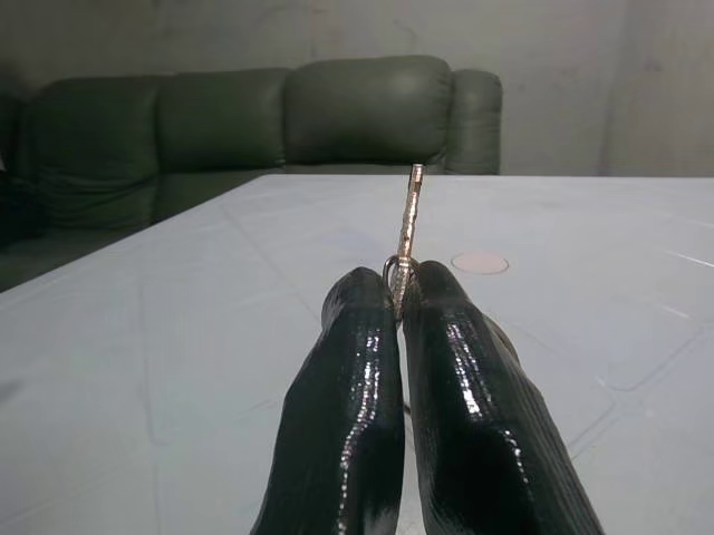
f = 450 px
Prompt: Quick sanity check: the point at (663,493) more than 0.1 m out from the camera?
(A) No
(B) Yes
Response: B

Prompt: Is the distance from the camera to the point at (134,336) greater than the distance to the point at (588,279)?
(A) No
(B) Yes
Response: A

Prompt: Would you say the point at (708,79) is behind the point at (667,386), depth-wise, from the camera's view?
(A) No
(B) Yes
Response: B

Prompt: Where along the depth axis is the point at (322,351), counting from the camera?
(A) 0.152 m
(B) 0.104 m
(C) 0.071 m
Response: C

Prompt: Range to the point at (388,346)?
(A) 0.039 m
(B) 0.121 m
(C) 0.023 m
(D) 0.069 m
Response: D

